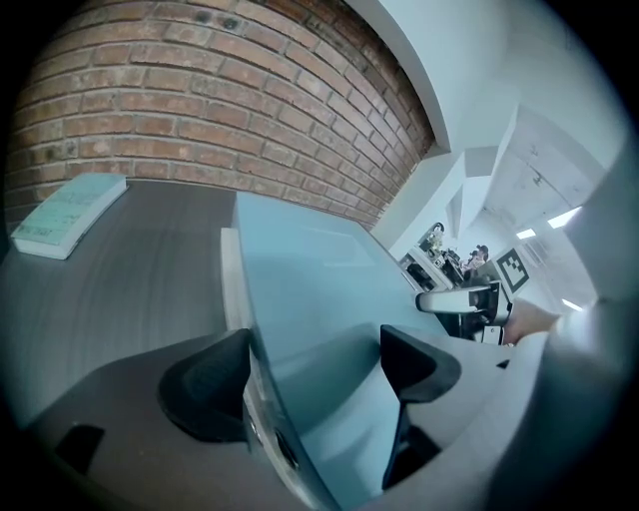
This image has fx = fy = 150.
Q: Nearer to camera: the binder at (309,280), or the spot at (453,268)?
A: binder at (309,280)
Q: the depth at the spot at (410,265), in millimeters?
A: 1965
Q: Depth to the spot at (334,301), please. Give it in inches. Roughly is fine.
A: 5
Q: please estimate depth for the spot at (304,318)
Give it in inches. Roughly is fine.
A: 4
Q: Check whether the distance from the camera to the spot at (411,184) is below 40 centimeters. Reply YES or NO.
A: NO
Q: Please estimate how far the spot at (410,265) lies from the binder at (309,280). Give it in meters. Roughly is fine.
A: 2.30
